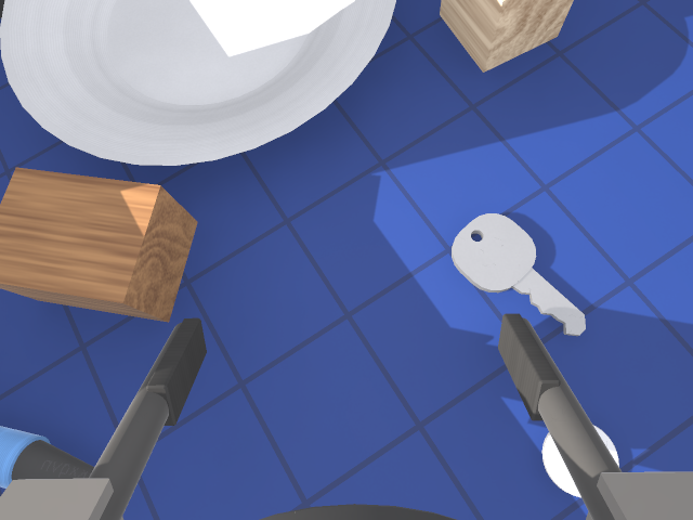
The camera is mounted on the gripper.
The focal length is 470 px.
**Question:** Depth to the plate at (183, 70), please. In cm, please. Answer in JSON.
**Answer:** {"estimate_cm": 18.1}

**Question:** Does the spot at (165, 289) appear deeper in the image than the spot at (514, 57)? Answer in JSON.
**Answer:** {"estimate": false}

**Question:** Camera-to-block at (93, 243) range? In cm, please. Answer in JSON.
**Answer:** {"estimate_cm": 13.4}

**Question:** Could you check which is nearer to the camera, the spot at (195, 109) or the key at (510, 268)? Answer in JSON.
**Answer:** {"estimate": "key at (510, 268)"}

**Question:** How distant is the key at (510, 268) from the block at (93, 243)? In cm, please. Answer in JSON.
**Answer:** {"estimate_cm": 12.4}

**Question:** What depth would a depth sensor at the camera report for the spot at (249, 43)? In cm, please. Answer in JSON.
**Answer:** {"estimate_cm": 18.2}

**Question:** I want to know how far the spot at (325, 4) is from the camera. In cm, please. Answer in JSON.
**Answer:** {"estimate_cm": 18.1}

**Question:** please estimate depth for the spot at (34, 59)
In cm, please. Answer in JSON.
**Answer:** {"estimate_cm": 17.4}

